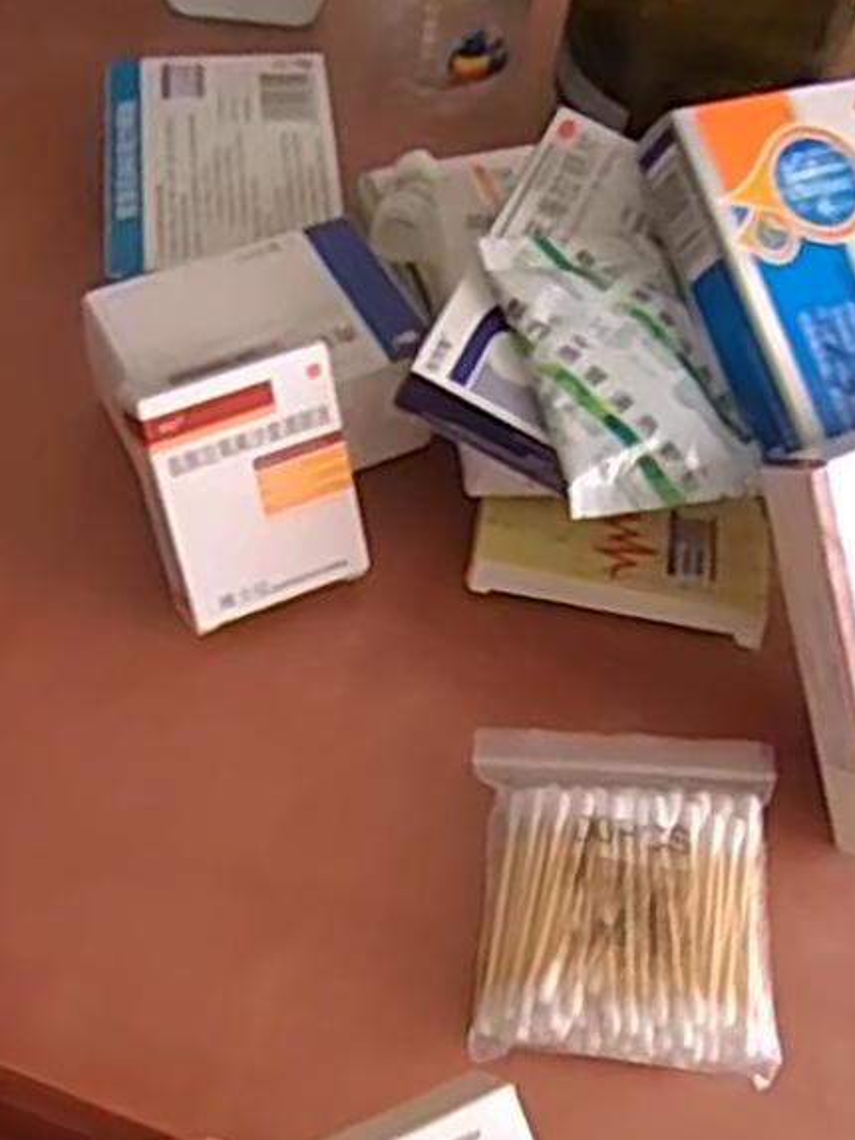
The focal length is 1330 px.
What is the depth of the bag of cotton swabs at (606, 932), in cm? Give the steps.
Edge pixels: (624, 736), (624, 1064)
Actual size ~ 9.4 cm
Size in pixels = 1064 - 736 = 328 px
Depth = focal length * actual size / size in pixels = 1330 * 9.4 / 328 = 38.1 cm
